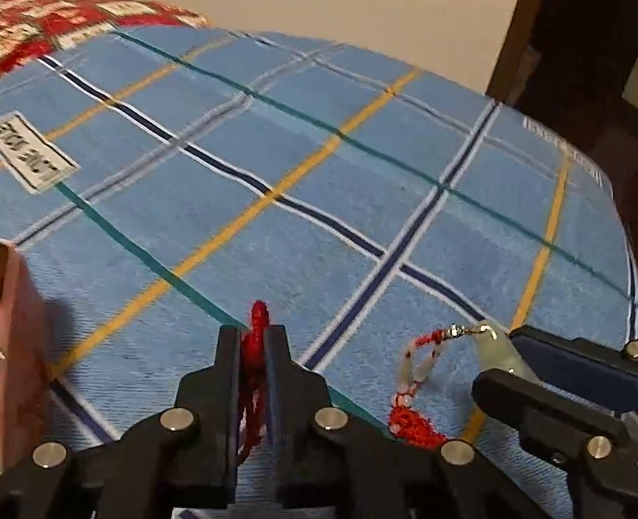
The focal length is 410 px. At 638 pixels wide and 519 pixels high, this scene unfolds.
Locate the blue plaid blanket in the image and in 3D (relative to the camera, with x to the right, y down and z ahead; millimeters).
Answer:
(310, 173), at (-4, -54, 253)

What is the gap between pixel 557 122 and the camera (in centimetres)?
176.3

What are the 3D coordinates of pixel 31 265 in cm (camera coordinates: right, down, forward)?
(-15.0, 0.5, 17.8)

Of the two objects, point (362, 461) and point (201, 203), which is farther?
point (201, 203)

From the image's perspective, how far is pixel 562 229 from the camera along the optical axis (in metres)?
0.248

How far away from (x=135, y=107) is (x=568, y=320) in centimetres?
32.7

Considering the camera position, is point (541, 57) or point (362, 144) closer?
point (362, 144)

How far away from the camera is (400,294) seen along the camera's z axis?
207 mm

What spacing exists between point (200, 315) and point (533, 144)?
0.295 metres

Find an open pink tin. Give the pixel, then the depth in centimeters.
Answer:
(19, 307), 12.6 centimeters

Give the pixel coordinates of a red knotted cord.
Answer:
[257, 317]

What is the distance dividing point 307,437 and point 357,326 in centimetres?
11.3

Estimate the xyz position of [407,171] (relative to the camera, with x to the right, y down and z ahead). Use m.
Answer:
(0.060, -0.057, 0.266)

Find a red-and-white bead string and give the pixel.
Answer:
[421, 367]

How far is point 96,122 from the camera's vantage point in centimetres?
25.4

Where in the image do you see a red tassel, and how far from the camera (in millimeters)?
(418, 424), 164 millimeters

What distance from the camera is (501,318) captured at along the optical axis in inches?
8.14

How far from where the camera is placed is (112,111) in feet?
0.865

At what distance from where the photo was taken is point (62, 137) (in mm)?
240

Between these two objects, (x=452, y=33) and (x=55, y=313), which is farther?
(x=452, y=33)

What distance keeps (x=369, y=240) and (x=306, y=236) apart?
0.035 m

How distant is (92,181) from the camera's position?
0.222 m
